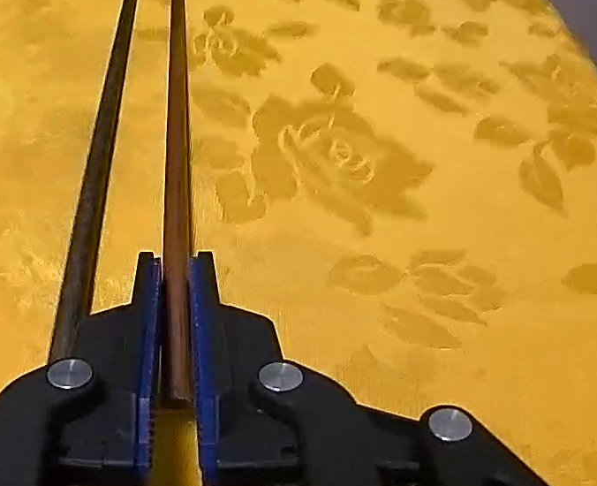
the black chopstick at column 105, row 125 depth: 7 inches
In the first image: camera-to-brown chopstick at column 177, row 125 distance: 7 inches
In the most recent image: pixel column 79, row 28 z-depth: 8 inches
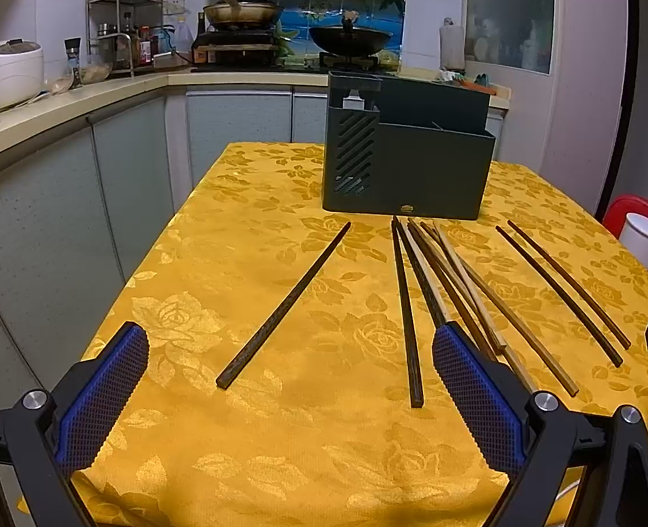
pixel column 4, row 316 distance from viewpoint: 17 inches
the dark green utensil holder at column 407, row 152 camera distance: 15 inches
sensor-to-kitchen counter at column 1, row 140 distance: 15 inches
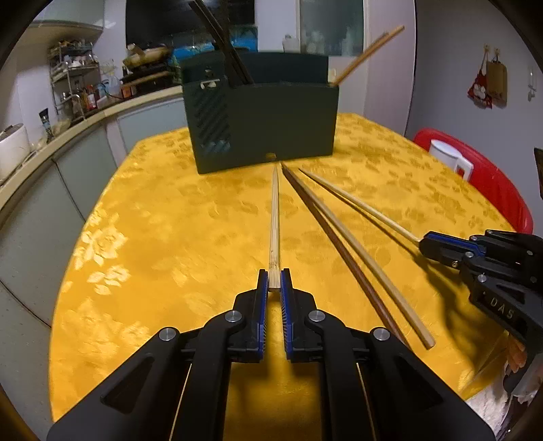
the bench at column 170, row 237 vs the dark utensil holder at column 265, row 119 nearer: the bench
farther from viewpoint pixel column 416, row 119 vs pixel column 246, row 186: pixel column 416, row 119
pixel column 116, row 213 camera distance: 9 inches
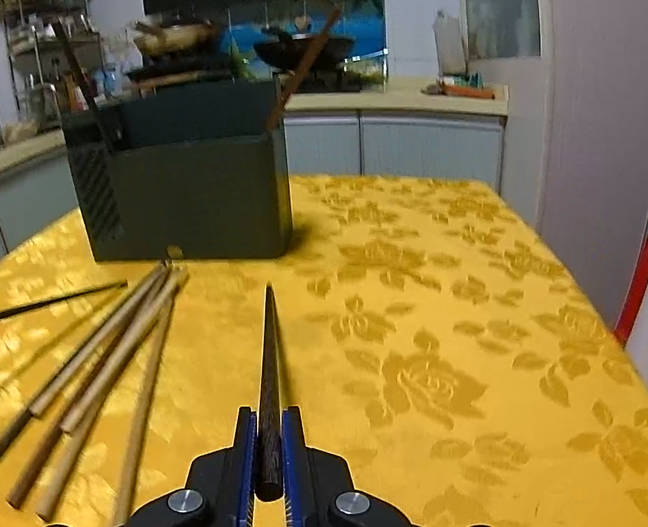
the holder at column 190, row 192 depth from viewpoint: 14 inches
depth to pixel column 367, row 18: 55 inches
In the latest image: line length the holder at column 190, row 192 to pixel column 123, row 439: 9 inches
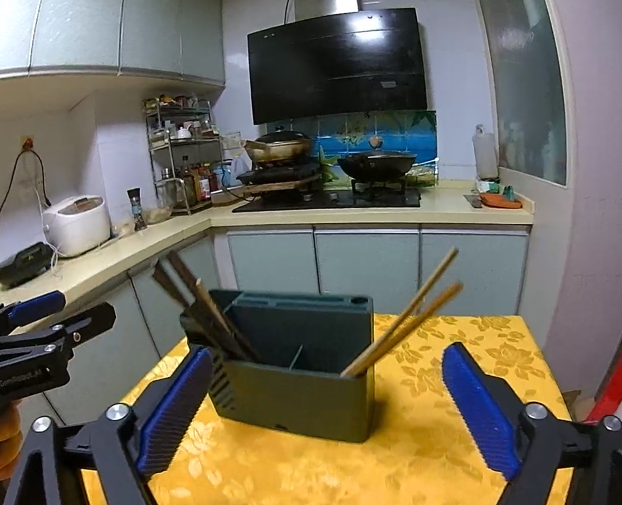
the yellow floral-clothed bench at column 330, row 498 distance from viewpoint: 10 inches
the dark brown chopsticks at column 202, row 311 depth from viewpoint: 11 inches
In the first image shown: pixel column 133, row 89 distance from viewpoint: 7 inches
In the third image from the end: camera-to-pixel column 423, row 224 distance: 8 inches
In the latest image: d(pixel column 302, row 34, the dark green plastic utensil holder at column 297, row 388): 59 inches
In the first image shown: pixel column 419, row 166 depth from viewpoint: 7 inches
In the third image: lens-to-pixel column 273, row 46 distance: 43 inches
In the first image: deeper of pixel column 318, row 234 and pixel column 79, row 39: pixel column 79, row 39
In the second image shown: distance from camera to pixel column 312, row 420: 8 inches
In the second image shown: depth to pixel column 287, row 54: 57 inches
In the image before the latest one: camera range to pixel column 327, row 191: 23 inches
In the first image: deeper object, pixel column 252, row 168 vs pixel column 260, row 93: pixel column 260, row 93
